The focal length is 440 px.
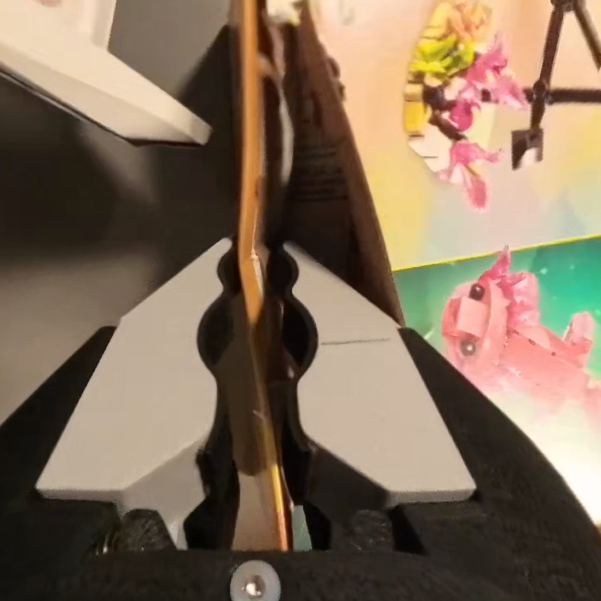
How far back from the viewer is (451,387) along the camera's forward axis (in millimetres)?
85

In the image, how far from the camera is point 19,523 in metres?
0.06

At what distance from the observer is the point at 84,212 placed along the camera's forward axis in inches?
6.32

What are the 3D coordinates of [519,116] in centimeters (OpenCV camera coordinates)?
(6.4, -5.5, 13.6)

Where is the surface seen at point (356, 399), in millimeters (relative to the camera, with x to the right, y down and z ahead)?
(9, 17, 81)

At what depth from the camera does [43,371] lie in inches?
6.42

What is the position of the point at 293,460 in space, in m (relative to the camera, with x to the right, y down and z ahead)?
(-0.003, 0.045, 0.126)

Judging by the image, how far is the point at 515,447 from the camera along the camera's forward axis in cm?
7.5

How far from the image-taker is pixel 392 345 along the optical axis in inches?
3.70

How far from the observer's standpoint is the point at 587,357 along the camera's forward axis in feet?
0.50

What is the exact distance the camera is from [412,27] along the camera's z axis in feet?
0.40

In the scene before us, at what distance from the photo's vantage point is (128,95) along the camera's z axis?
109 millimetres
